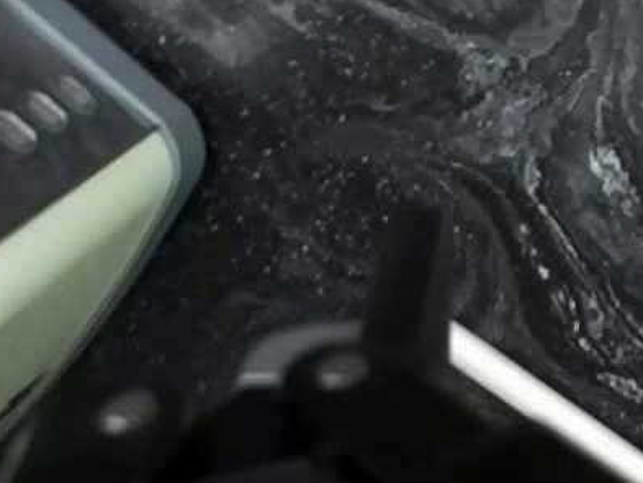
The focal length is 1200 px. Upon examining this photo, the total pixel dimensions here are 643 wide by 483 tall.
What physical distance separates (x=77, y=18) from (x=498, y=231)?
176mm

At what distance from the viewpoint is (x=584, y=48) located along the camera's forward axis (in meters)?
0.403

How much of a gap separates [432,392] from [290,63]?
0.343 metres

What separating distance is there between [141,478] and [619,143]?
0.334 metres

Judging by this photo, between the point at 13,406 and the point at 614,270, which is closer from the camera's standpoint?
the point at 614,270

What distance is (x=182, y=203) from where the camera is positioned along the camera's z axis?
19.35 inches

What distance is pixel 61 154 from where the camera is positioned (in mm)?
436

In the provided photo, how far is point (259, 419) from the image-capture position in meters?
0.120

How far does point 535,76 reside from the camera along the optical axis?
16.29 inches

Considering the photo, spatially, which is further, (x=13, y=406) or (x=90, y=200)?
(x=13, y=406)

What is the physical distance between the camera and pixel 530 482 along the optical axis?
9.3cm

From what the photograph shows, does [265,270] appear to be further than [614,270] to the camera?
Yes

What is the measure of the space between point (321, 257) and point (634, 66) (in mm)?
149

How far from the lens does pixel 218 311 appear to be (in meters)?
0.511

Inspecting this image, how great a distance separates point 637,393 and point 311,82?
17.1 centimetres

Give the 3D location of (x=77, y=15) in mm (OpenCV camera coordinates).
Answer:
(-89, -85, 467)

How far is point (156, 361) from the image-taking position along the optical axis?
0.534 metres

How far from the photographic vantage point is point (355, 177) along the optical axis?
459mm

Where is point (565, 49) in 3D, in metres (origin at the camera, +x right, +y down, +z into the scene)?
(0.084, -0.066, 0.406)

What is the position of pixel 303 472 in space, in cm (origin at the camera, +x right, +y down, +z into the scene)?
(-0.1, 2.1, 11.5)

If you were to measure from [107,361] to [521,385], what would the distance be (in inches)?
7.14
